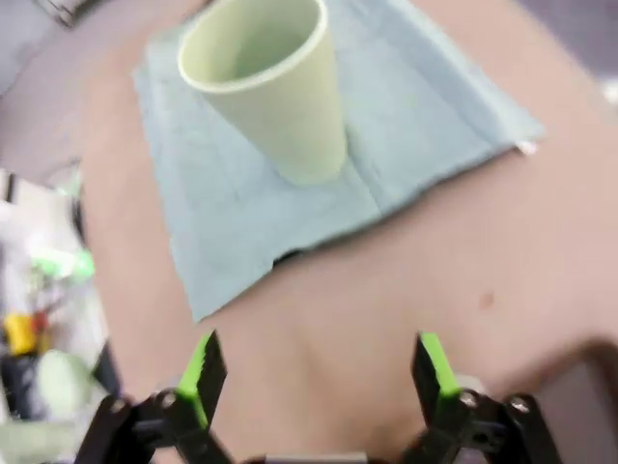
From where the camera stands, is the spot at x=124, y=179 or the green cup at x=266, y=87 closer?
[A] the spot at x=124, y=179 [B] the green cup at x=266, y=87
[B] the green cup at x=266, y=87
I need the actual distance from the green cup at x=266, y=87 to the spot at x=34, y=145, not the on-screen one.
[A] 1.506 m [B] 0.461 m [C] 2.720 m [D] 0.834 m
[C] 2.720 m
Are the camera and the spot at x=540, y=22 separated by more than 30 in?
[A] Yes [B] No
[B] No
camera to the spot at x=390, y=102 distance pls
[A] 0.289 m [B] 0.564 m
[A] 0.289 m
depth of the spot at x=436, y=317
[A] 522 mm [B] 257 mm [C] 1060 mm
[B] 257 mm
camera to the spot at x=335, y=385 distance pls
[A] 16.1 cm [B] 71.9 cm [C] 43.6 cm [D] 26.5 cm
[D] 26.5 cm
